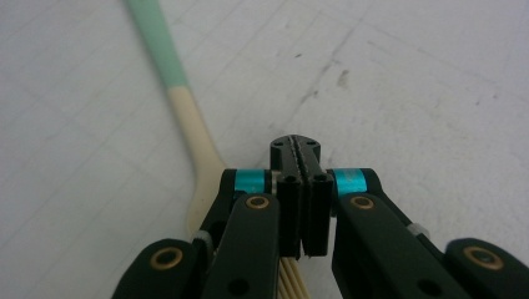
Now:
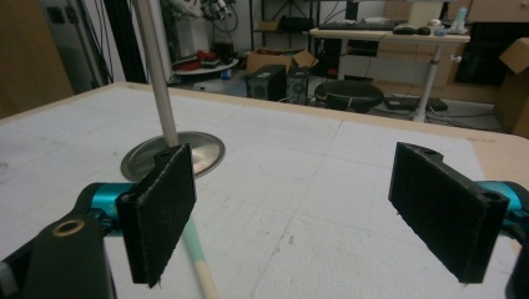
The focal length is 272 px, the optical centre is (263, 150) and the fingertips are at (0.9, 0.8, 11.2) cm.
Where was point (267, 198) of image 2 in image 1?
out of view
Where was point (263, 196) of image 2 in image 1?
out of view
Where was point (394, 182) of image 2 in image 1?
out of view
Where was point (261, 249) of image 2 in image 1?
[281, 87]
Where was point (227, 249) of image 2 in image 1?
[216, 76]
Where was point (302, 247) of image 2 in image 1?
[363, 96]
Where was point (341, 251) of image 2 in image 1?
[437, 117]
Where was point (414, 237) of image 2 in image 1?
out of view
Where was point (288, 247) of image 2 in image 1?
[336, 91]
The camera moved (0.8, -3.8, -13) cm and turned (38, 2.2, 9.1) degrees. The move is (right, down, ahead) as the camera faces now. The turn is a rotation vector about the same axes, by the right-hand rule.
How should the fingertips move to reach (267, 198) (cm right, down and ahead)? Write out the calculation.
Same point in image 1: out of view, so can't triangulate
Depth ~ 30.8 cm
Right of the camera = (x - centre x) * depth / focal length = (267 - 263) * 30.8 / 272 = 0.5 cm
Down from the camera = (y - centre y) * depth / focal length = (198 - 150) * 30.8 / 272 = 5.4 cm
From the fingertips = (right, down, depth) - fingertips = (0.5, 5.4, 30.8) - (0.9, 0.8, 11.2) = (-0.4, 4.6, 19.6) cm
Would the fingertips close on that exact spot? no
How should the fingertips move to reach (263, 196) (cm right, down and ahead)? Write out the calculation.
Same point in image 1: out of view, so can't triangulate
Depth ~ 31.3 cm
Right of the camera = (x - centre x) * depth / focal length = (263 - 263) * 31.3 / 272 = 0.0 cm
Down from the camera = (y - centre y) * depth / focal length = (196 - 150) * 31.3 / 272 = 5.3 cm
From the fingertips = (right, down, depth) - fingertips = (0.0, 5.3, 31.3) - (0.9, 0.8, 11.2) = (-0.9, 4.5, 20.1) cm
Would the fingertips close on that exact spot? no
